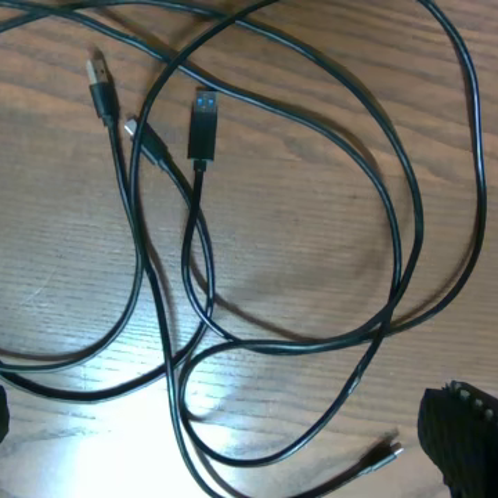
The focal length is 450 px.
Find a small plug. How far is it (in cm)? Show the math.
Position in the image: (104, 94)
Opposite edges: (91, 52), (112, 123)
Size in the image = √((112 - 91)² + (123 - 52)²) = 74 px
True size ≈ 4.1 cm
Distance from the camera = focal length × true size / size in the image = 450 × 4.1 / 74 = 24.9 cm
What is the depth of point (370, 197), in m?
0.277
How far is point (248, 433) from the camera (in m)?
0.298
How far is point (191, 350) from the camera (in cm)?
28.3
